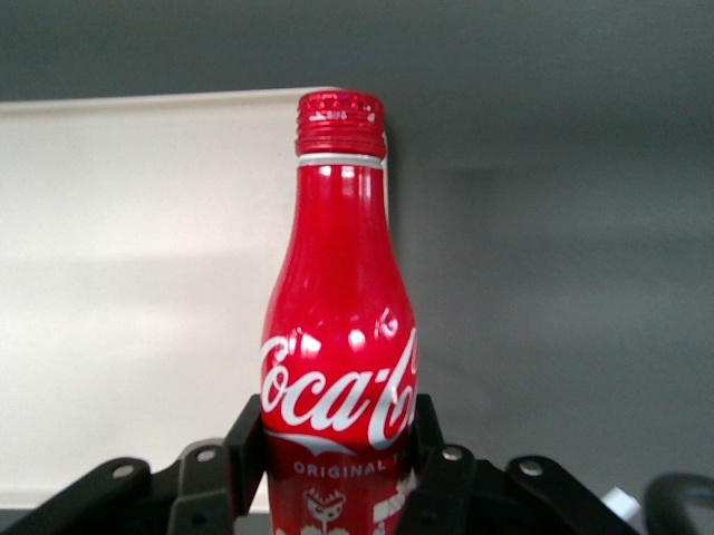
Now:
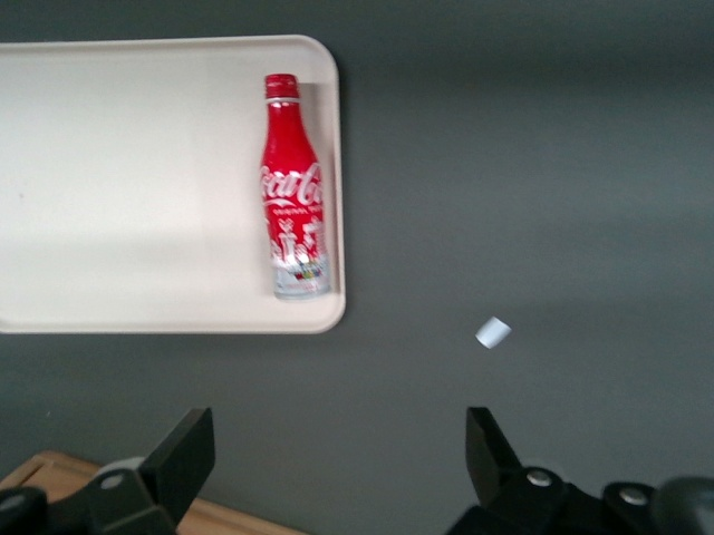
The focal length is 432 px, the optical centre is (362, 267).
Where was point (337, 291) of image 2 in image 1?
hidden
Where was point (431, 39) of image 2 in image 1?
[527, 91]
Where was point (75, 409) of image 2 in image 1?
out of view
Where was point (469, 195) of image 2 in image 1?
[583, 316]
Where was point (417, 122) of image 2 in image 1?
[506, 209]
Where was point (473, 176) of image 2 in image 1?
[590, 289]
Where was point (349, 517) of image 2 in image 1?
out of view
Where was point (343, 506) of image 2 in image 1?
out of view
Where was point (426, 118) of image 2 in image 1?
[519, 205]
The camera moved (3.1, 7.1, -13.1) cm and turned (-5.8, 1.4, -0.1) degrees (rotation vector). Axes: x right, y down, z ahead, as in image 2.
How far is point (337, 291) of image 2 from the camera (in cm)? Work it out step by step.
In image 1: hidden, so can't triangulate
Estimated depth ≈ 42.5 cm
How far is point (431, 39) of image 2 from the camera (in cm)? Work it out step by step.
In image 1: (527, 91)
Lens distortion: small
With the camera's turn undone = (527, 91) rotated by (5.8, -1.4, 0.1) degrees = (523, 40)
Shift in x = 523 − 431 = 92 px
Pixels from centre = 523 − 362 = 161 px
Depth = (focal length × move right − pixels from centre × move ahead) ÷ shift = (432 × 3.1 − 161 × (-13.1)) ÷ 92 = (1339.2 − (-2109.1)) ÷ 92 = 3448.3 ÷ 92 = 37.5 cm
